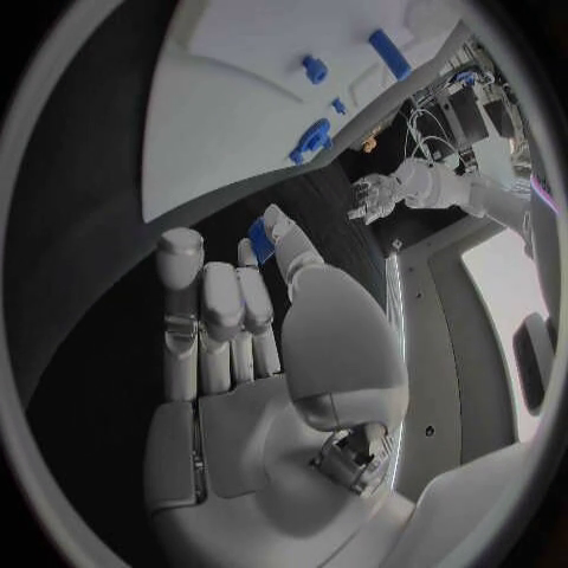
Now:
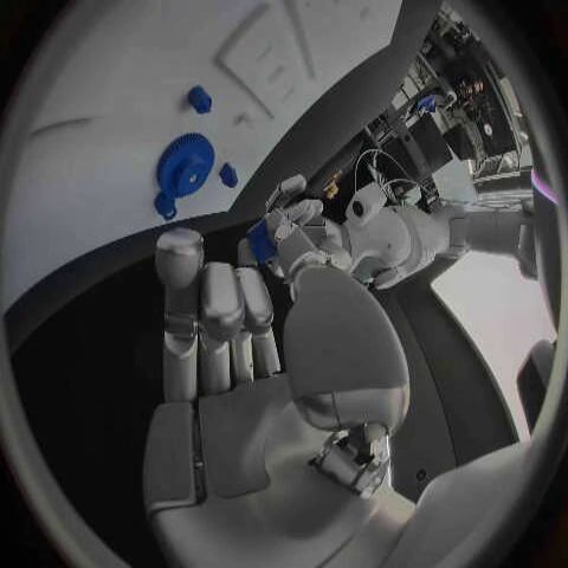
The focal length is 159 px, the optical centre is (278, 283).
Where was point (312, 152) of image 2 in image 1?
[366, 120]
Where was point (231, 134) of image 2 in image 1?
[335, 118]
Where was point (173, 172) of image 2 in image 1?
[311, 138]
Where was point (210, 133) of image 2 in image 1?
[329, 118]
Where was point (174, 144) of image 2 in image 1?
[316, 123]
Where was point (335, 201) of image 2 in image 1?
[373, 155]
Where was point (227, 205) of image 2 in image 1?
[310, 158]
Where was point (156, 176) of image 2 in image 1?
[300, 138]
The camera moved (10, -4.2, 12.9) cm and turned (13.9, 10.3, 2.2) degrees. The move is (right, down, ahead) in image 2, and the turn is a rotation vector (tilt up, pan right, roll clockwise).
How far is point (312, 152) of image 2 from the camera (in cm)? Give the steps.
In image 1: (366, 120)
Lens distortion: too large to triangulate
Estimated depth ≈ 36.8 cm
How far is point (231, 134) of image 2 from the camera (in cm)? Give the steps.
In image 1: (335, 118)
Lens distortion: too large to triangulate
Estimated depth ≈ 14.2 cm
